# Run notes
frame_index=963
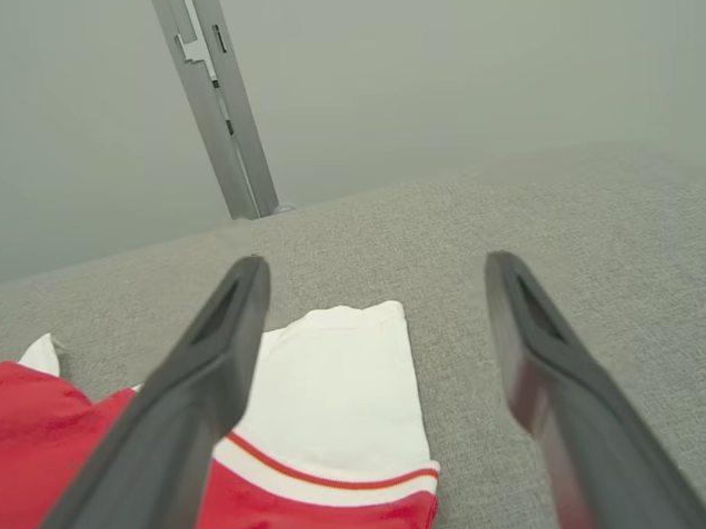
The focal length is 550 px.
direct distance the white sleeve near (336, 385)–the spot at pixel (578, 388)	20.0cm
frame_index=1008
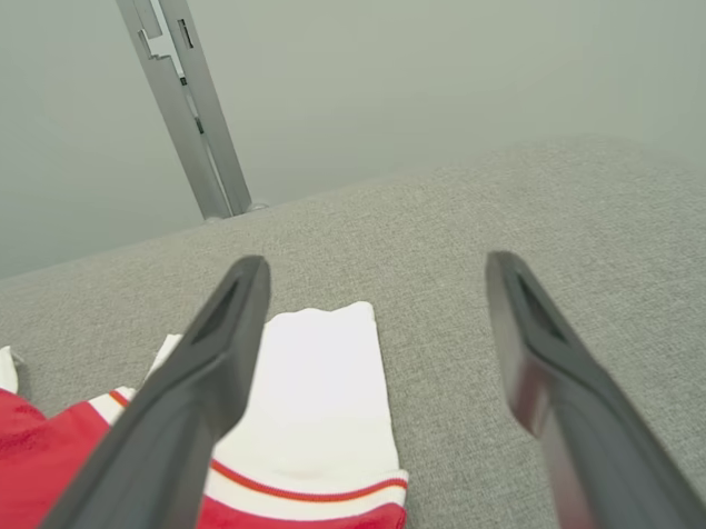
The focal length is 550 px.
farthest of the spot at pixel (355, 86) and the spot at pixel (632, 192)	the spot at pixel (355, 86)
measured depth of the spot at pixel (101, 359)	32.5cm
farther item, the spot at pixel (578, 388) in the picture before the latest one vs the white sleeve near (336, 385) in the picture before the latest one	the white sleeve near (336, 385) in the picture before the latest one
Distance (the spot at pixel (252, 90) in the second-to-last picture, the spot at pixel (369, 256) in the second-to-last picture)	43.1cm
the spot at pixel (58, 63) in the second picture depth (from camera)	64.5cm
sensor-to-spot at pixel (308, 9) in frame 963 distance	67.9cm
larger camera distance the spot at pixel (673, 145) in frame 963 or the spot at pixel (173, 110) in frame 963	the spot at pixel (673, 145) in frame 963
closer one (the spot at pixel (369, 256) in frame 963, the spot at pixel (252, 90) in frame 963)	the spot at pixel (369, 256) in frame 963
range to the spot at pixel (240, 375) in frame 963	8.7cm
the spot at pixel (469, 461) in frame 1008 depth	23.0cm
